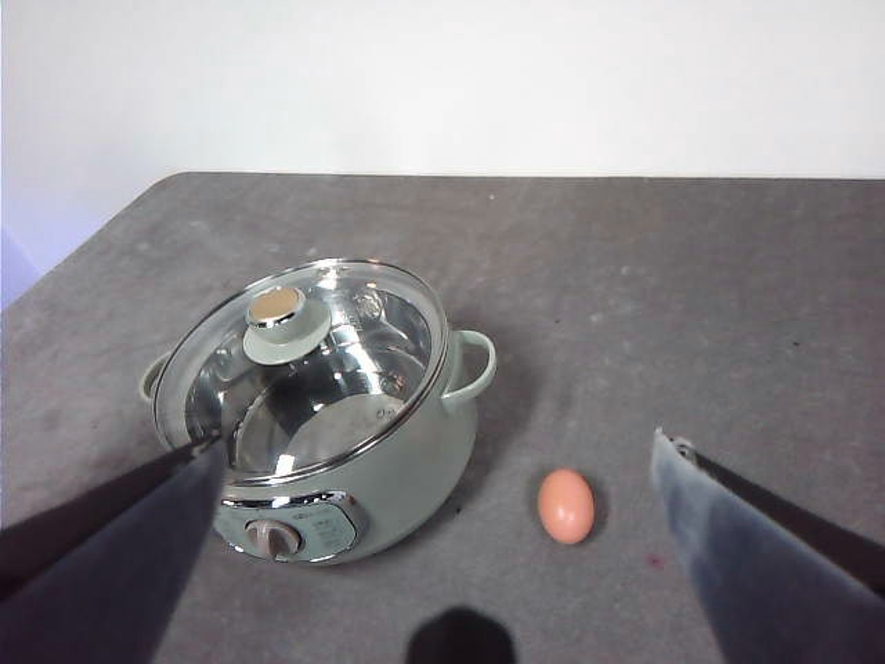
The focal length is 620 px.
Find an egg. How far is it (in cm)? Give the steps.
Location: (564, 505)
Edge pixels: (566, 468), (566, 544)
Size in pixels = 544 − 468 = 76 px
Physical size ≈ 5.7 cm
Distance = focal length × physical size / size in pixels = 620 × 5.7 / 76 = 46.5 cm
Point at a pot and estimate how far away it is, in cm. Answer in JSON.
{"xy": [403, 476], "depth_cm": 44.9}
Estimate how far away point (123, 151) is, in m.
1.12
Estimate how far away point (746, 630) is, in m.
0.10
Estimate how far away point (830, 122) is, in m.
0.69
